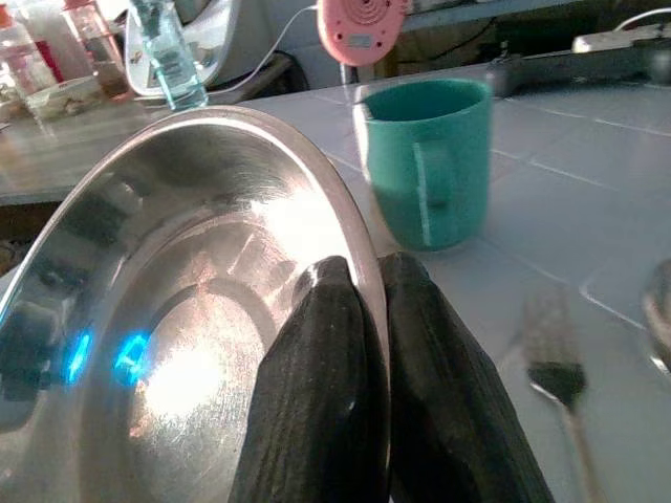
Between the fork located at <562, 383> and the spot at pixel <519, 203>, how far is it? (Unit: inches)
Answer:
Roughly 6.2 in.
please estimate depth for the fork located at <562, 383>
(Unit: inches)
Answer:
Roughly 7.0 in.
Distance of the spot at pixel <196, 97> relative to the spot at pixel <169, 202>? (Unit: inches)
Answer:
Roughly 25.3 in.
What's the camera depth reading for the spot at pixel <196, 97>? (Unit: inches)
Answer:
Roughly 29.0 in.
